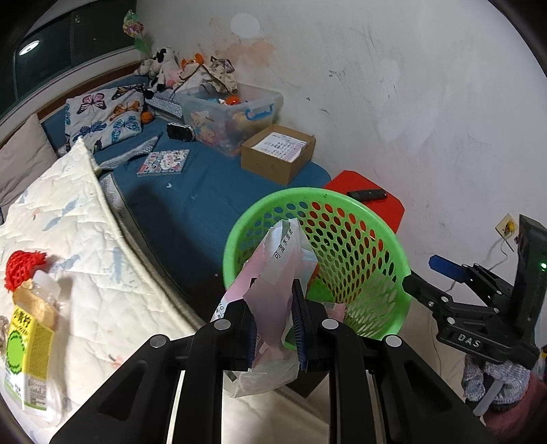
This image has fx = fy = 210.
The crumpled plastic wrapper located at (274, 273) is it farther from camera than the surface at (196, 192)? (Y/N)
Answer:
N
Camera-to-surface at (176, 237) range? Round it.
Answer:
approximately 58 centimetres
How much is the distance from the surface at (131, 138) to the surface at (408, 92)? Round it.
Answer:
approximately 136 centimetres
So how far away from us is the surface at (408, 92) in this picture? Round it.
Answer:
approximately 47 centimetres
